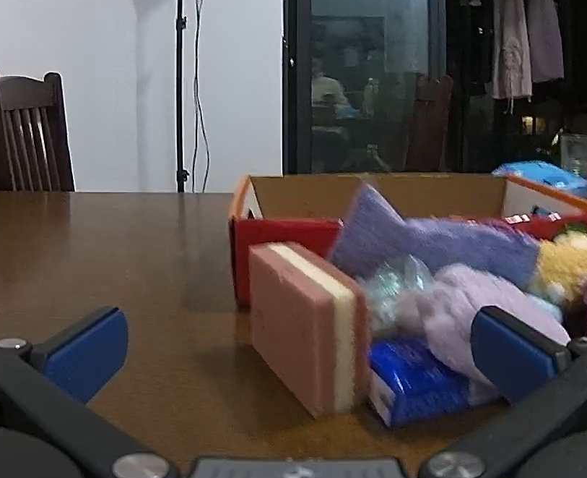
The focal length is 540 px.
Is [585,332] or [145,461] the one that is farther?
[585,332]

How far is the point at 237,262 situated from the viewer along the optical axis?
16.58 inches

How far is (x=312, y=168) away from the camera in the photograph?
2.29 m

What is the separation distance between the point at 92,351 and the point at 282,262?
7.53 inches

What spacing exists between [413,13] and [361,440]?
7.164ft

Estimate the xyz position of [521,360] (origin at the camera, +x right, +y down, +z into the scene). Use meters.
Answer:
(0.052, 0.029, 0.114)

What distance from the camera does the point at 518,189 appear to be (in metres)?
0.59

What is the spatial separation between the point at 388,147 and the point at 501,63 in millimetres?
1412

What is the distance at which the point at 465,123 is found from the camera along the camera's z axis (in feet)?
11.55

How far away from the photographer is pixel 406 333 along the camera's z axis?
0.977 feet

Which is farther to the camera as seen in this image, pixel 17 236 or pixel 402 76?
pixel 402 76

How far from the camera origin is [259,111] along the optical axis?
205.0 centimetres

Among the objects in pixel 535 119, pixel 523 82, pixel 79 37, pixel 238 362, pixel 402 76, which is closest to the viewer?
pixel 238 362

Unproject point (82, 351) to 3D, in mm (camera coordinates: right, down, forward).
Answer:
(-48, 27, 116)

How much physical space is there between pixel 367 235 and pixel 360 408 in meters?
0.11

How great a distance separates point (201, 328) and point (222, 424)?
122mm

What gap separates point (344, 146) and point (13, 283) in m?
1.94

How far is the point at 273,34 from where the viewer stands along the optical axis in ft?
6.49

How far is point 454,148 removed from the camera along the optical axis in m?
3.64

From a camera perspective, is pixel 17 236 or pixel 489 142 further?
pixel 489 142

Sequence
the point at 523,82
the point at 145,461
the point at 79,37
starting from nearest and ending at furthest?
the point at 145,461
the point at 79,37
the point at 523,82

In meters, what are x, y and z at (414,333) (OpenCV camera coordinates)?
(0.067, 0.053, 0.294)

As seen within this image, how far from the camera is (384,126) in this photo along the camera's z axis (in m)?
2.27
